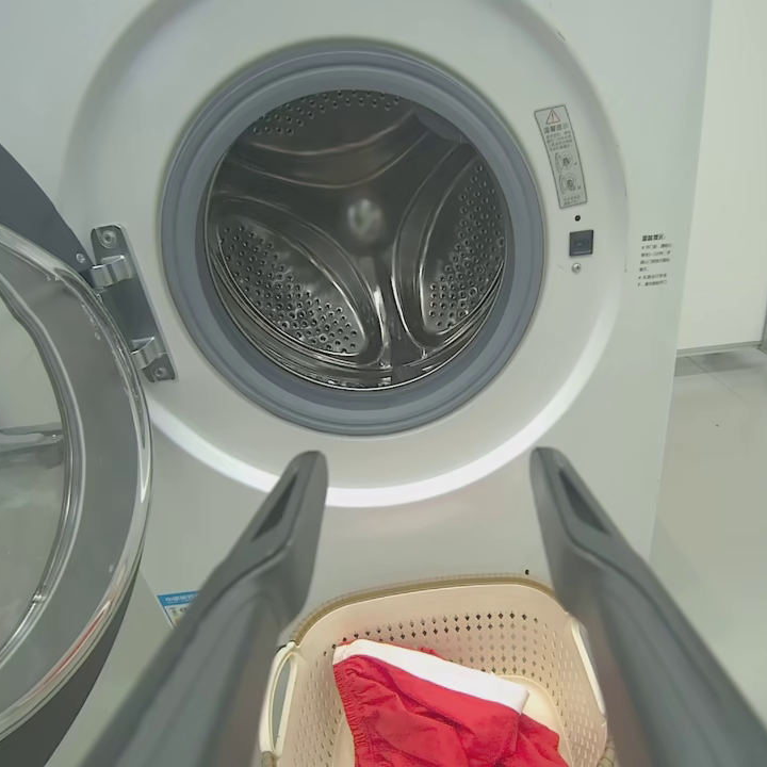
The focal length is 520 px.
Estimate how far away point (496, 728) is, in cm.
42.2
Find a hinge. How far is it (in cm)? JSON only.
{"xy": [131, 305], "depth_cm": 43.0}
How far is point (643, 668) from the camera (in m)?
0.06
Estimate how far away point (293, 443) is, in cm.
50.7
